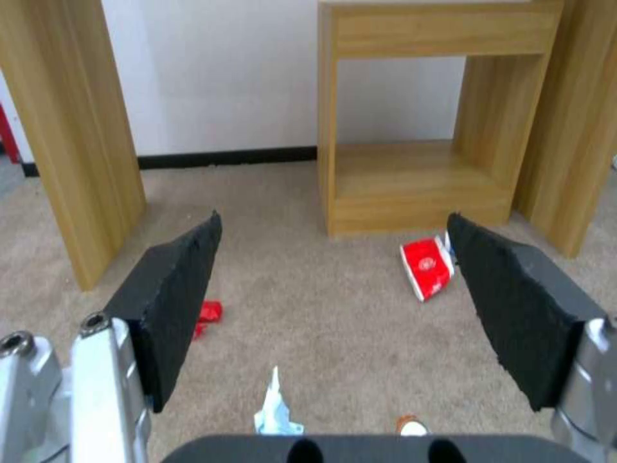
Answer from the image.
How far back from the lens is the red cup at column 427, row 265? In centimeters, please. 78
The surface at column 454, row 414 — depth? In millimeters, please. 550
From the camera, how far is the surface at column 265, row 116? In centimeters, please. 129
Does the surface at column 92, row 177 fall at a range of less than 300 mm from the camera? no
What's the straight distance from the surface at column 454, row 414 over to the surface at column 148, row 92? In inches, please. 51
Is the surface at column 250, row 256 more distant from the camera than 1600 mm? no
